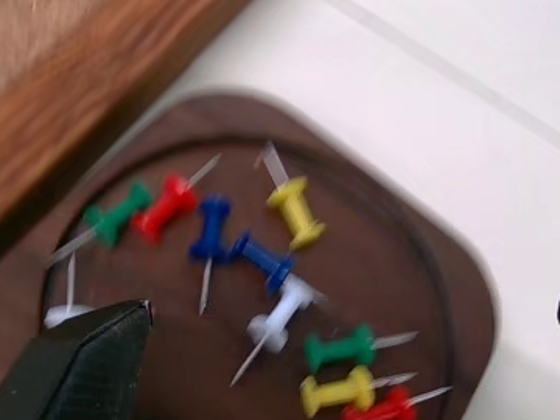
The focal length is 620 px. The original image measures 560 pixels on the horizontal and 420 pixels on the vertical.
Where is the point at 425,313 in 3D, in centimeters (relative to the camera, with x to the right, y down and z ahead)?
(3.3, 2.3, 13.6)

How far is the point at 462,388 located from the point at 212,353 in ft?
0.178

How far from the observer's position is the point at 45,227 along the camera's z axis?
121 millimetres

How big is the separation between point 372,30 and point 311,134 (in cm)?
5.6

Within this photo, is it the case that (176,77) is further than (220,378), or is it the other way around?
(176,77)

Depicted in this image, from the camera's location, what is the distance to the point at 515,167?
7.10 inches

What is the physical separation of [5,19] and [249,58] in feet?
0.195

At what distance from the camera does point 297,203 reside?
0.458ft

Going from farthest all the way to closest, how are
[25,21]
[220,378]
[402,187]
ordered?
[402,187] → [25,21] → [220,378]

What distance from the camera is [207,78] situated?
0.160 meters

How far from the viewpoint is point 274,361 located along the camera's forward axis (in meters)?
0.123

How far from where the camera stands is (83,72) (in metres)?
0.136

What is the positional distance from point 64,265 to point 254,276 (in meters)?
0.039

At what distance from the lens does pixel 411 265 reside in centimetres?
14.1

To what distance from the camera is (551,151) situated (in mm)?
188

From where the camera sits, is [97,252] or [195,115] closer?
[97,252]

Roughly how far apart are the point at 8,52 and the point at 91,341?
85 mm

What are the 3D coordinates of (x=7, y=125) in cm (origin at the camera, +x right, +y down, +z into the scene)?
(-5.5, -1.7, 12.5)

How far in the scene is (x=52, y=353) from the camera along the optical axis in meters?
0.072

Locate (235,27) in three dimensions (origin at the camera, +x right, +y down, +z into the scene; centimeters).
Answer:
(-1.2, -4.9, 17.1)

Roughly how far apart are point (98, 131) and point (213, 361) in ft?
0.181

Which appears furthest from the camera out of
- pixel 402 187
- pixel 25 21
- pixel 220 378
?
pixel 402 187

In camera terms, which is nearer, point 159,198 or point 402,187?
point 159,198
